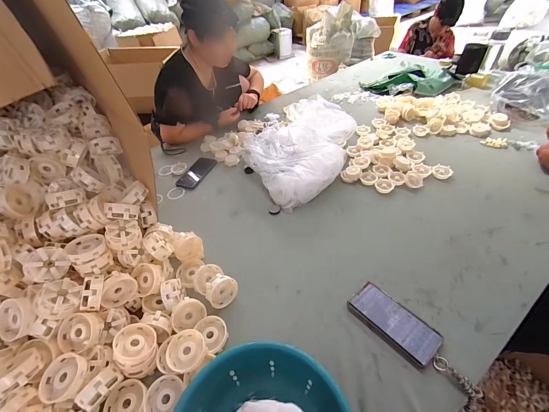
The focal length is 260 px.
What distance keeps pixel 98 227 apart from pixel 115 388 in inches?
12.23

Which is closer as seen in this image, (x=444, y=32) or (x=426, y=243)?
(x=426, y=243)

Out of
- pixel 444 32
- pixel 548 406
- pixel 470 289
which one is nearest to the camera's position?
pixel 470 289

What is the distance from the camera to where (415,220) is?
746 millimetres

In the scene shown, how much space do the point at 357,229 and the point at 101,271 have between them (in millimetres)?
628

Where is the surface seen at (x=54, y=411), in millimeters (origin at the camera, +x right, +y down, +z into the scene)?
(-352, 329, 415)

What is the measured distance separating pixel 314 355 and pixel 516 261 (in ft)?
1.70

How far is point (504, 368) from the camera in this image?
0.81 meters

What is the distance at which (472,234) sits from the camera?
0.67 meters

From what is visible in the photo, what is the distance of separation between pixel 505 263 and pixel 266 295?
564 millimetres

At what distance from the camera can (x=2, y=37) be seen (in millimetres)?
435

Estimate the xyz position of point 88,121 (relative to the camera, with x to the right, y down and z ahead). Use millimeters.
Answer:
(-452, -205, 630)

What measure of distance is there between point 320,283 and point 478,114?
1013 mm

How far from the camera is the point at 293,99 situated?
4.423 ft

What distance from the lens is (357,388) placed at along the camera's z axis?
45.5 cm

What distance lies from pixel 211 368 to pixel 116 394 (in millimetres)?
187

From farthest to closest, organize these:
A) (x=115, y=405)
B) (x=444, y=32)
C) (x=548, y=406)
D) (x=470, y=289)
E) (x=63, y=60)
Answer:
1. (x=444, y=32)
2. (x=548, y=406)
3. (x=63, y=60)
4. (x=470, y=289)
5. (x=115, y=405)

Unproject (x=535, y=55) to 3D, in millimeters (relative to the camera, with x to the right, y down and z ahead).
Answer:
(1161, -670, 1154)

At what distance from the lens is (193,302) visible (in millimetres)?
549

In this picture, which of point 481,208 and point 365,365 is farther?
point 481,208

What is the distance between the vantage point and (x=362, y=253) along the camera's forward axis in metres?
0.68

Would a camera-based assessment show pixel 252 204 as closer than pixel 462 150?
Yes

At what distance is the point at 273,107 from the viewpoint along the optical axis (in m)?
1.28
